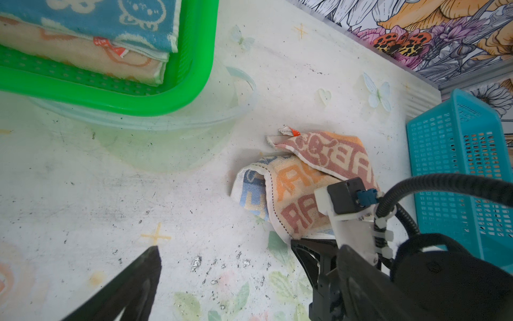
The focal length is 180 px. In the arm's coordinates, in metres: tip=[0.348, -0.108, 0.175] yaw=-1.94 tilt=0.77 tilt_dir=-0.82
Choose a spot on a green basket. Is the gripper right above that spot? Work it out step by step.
Green basket: at (130, 100)
Where the gripper would land: (200, 221)
Error right in the picture: about -0.074 m
Error up in the picture: about 0.099 m
Picture right, in the arm's axes = (cos(yaw), sin(yaw)) = (cos(-1.94), sin(-1.94)) = (-0.361, -0.933)
Picture up, in the arm's axes = (-sin(yaw), cos(yaw)) = (0.933, -0.361)
Move = error right * picture right + error up * picture up = -0.074 * (-0.361, -0.933) + 0.099 * (0.933, -0.361) = (0.119, 0.033) m
New position = tip + move = (0.348, -0.108) + (0.119, 0.033) = (0.467, -0.075) m
Length of the move = sqrt(0.119^2 + 0.033^2) = 0.123 m
Lined up (within 0.02 m)? 0.123 >= 0.02, so no
